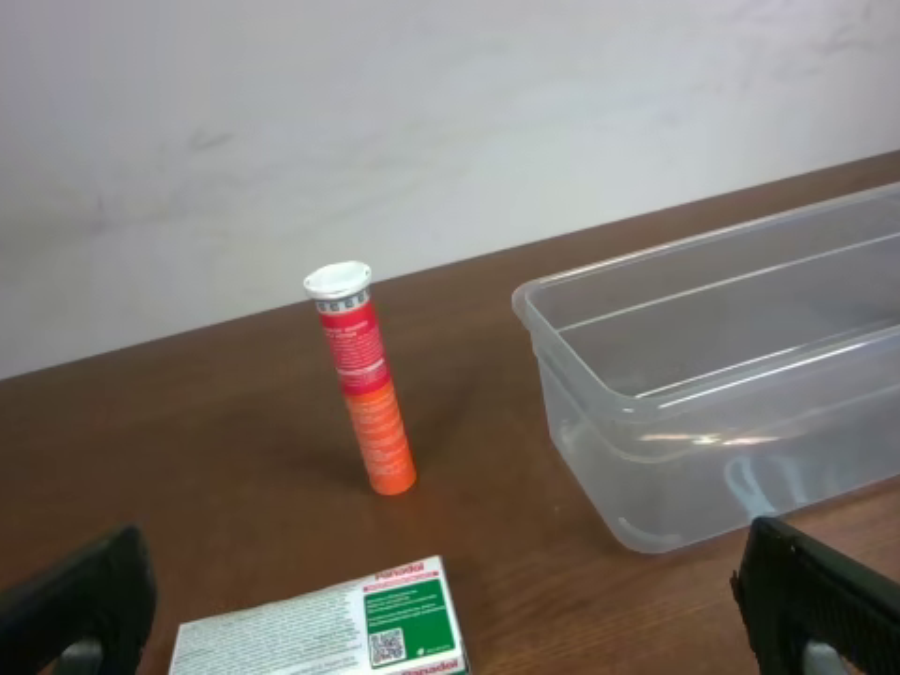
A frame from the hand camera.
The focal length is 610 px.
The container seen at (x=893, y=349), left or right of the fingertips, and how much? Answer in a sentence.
The TCP must translate sideways to align with the container seen at (x=893, y=349), by 178 mm to the right.
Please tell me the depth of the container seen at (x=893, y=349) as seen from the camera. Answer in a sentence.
The camera is separated from the container seen at (x=893, y=349) by 242 mm.
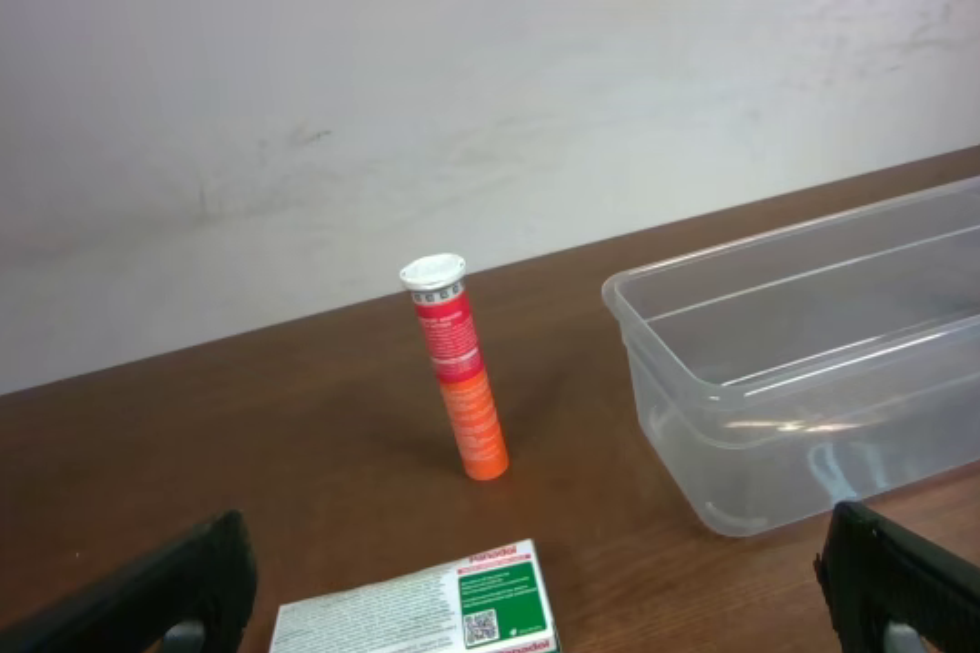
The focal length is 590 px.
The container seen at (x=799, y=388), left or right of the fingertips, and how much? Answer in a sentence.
The TCP must translate sideways to align with the container seen at (x=799, y=388), by 102 mm to the right.
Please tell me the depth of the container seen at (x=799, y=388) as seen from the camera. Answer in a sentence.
The camera is separated from the container seen at (x=799, y=388) by 235 mm.
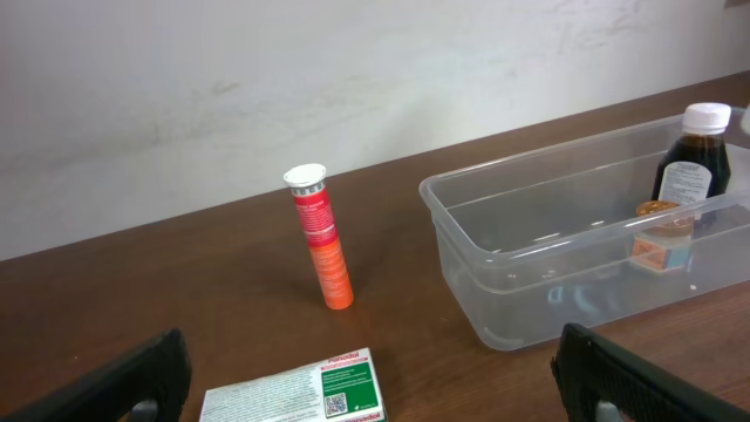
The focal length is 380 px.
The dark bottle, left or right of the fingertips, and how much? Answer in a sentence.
The TCP must translate sideways to align with the dark bottle, by 292 mm to the right.
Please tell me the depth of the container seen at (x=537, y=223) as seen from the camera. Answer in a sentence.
The camera is separated from the container seen at (x=537, y=223) by 385 mm.
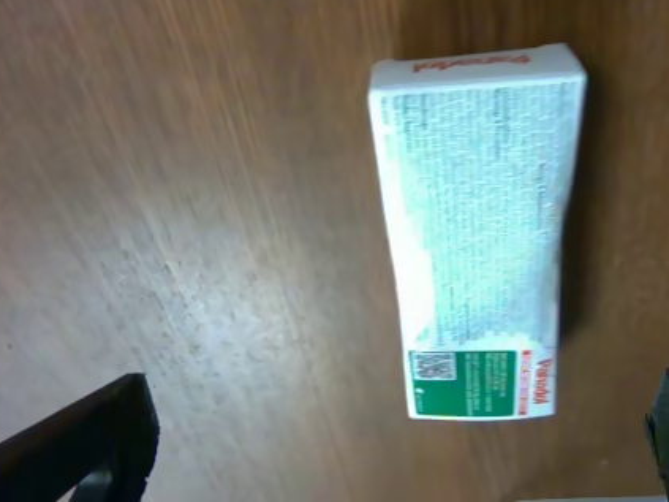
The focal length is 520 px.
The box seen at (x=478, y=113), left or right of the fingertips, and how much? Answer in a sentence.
The TCP must translate sideways to align with the box, by 17 mm to the right.
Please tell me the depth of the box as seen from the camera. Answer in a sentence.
The camera is separated from the box by 122 mm.
